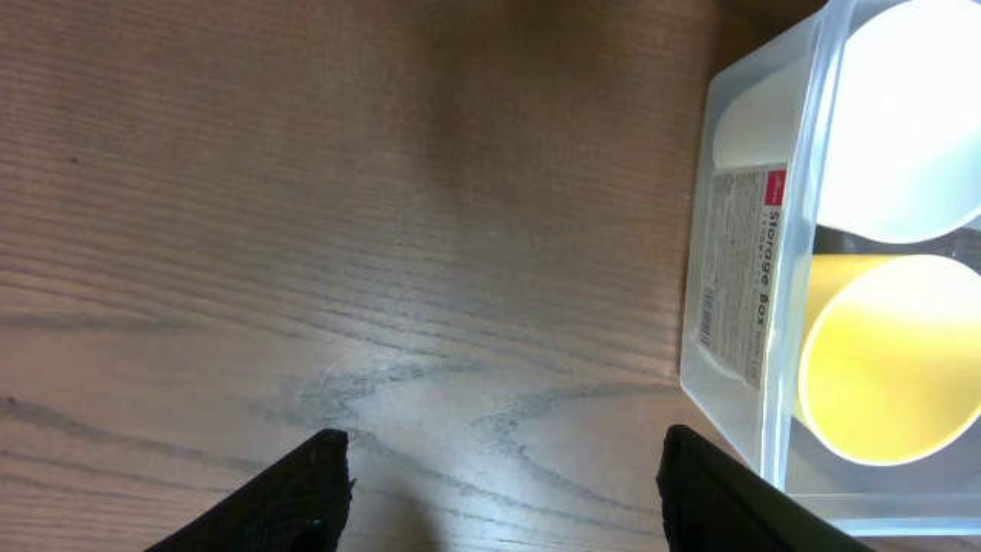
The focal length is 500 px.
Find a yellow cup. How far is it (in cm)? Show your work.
Pixel: (891, 358)
Opposite edges: (887, 465), (890, 257)
Apparent span = √((890 − 887)² + (465 − 257)²) = 208 px
True span ≈ 7.8 cm
Depth = focal length × true span ÷ apparent span = 500 × 7.8 ÷ 208 = 18.8 cm
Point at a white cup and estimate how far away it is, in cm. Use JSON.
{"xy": [900, 184], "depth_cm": 17.2}
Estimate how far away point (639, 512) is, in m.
0.279
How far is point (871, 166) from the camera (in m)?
0.170
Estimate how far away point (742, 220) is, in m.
0.205
